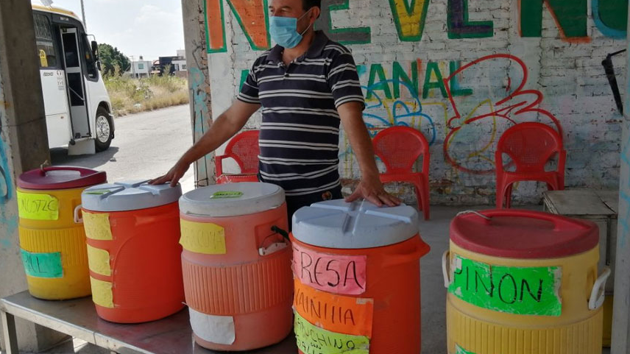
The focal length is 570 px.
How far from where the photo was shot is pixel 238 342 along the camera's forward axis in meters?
2.08

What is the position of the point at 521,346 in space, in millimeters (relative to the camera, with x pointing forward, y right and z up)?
(1406, 514, -421)

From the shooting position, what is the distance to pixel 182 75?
42.1m

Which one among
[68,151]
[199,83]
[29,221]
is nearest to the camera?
[29,221]

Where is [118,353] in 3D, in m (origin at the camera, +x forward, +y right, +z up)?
(2.43, -0.83, -0.75)

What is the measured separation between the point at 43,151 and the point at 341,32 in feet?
12.0

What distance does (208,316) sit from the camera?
2.07 meters

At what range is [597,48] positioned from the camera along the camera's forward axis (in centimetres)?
549

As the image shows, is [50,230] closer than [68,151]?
Yes

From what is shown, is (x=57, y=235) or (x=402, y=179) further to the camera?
(x=402, y=179)

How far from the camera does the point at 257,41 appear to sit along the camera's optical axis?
6.45 metres

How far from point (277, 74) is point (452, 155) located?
13.0 ft

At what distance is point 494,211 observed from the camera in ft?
5.49

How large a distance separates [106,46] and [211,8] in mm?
34698

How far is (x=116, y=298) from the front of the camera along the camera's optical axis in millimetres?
2364

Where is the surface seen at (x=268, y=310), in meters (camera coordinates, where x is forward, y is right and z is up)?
(2.08, -0.17, -0.49)

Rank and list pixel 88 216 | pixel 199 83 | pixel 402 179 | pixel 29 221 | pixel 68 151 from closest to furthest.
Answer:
pixel 88 216
pixel 29 221
pixel 402 179
pixel 199 83
pixel 68 151

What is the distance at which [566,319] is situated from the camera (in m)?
1.39

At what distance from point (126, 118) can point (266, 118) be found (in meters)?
18.5

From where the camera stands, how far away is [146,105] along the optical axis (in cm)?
2254

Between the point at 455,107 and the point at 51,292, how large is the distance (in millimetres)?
4364

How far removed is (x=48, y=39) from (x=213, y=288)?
32.8 ft

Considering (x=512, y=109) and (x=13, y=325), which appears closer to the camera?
(x=13, y=325)
